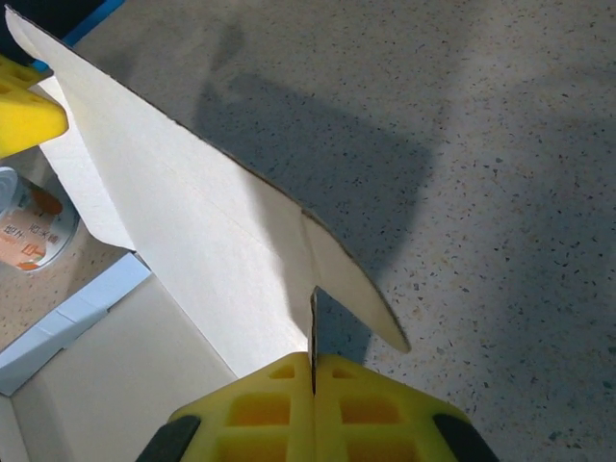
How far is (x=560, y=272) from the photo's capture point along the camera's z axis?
0.211m

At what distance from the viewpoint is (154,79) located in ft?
1.442

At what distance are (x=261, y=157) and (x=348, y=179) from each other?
8.6 cm

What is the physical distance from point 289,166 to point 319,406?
0.853 ft

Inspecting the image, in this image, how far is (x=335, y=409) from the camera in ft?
0.212

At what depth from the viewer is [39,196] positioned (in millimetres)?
329

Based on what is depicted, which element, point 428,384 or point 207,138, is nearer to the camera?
point 428,384

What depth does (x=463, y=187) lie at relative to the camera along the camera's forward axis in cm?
25.4

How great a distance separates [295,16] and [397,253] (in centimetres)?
30.8

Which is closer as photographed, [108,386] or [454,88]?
[108,386]

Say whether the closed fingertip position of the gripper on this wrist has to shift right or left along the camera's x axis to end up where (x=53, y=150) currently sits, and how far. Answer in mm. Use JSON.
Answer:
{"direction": "left", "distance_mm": 151}

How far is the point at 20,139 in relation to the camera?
0.190m

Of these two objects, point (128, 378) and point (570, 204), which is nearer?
point (570, 204)

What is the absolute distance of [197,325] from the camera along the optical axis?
0.835 ft

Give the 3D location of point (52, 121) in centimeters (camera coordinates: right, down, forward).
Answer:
(-13.6, -6.0, 19.8)

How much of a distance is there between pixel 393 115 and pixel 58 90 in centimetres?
22.6

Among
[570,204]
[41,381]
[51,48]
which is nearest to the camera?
[51,48]

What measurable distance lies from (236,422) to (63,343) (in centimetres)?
28.1

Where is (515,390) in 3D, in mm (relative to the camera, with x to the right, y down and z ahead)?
(106, 80, 192)

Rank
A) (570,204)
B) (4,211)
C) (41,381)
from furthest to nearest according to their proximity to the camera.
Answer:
1. (4,211)
2. (41,381)
3. (570,204)

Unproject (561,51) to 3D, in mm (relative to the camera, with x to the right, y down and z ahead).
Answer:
(189, -138, 280)

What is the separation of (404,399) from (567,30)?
341mm

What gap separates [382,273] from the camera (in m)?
0.243

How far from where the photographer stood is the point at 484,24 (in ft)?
1.040

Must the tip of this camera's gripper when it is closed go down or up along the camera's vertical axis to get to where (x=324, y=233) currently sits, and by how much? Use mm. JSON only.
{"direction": "up", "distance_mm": 35}

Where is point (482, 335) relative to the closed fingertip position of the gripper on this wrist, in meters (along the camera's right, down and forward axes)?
(0.095, 0.021, 0.116)

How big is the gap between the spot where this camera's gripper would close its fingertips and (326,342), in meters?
0.145
